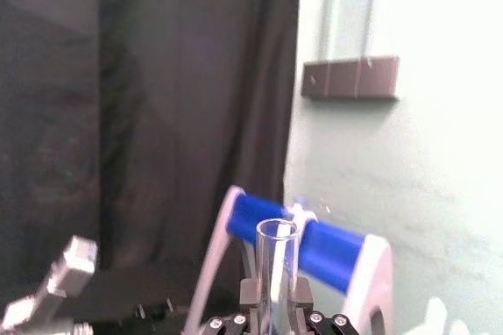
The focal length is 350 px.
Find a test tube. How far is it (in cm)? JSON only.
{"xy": [275, 288], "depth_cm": 13.7}
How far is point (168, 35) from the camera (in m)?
0.791
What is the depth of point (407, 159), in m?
0.756
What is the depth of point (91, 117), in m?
0.730
